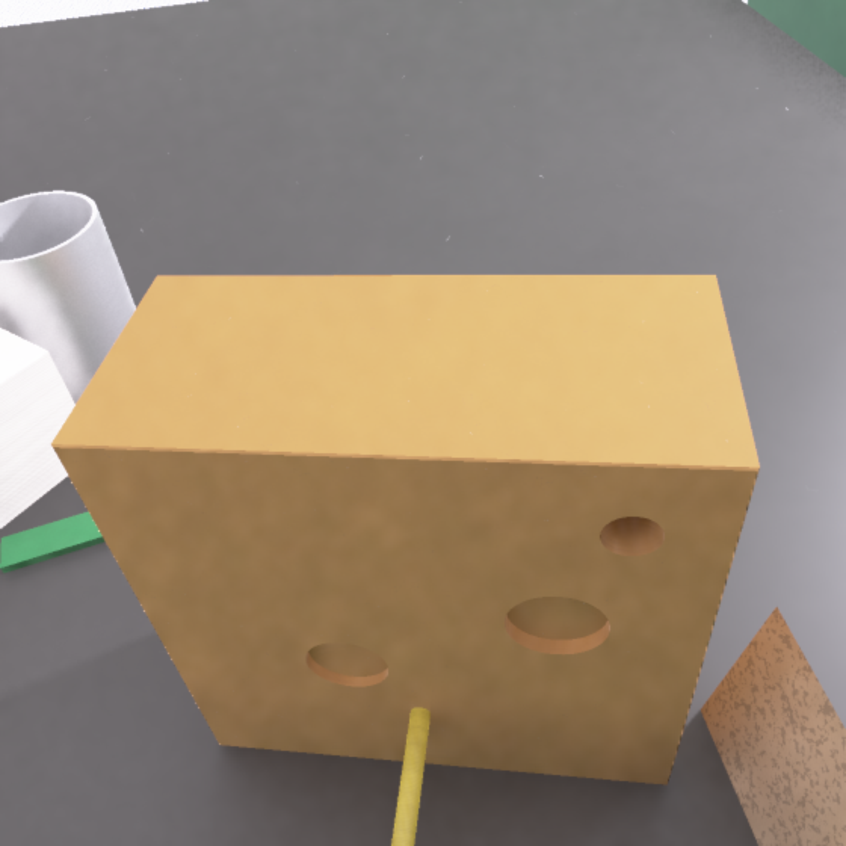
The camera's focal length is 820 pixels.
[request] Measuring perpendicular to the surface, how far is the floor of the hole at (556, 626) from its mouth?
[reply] 0.4 cm.
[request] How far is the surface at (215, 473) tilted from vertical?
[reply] 0 degrees.
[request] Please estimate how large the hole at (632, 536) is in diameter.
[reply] 1.4 cm.
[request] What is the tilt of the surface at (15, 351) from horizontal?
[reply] 0 degrees.
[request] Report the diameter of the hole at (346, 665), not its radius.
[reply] 2.4 cm.
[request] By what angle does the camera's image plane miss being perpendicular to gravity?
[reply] 47 degrees.
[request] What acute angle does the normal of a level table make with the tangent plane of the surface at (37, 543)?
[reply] 90 degrees.
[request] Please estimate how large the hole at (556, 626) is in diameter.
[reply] 2.7 cm.
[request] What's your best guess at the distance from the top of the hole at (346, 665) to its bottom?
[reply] 0.3 cm.
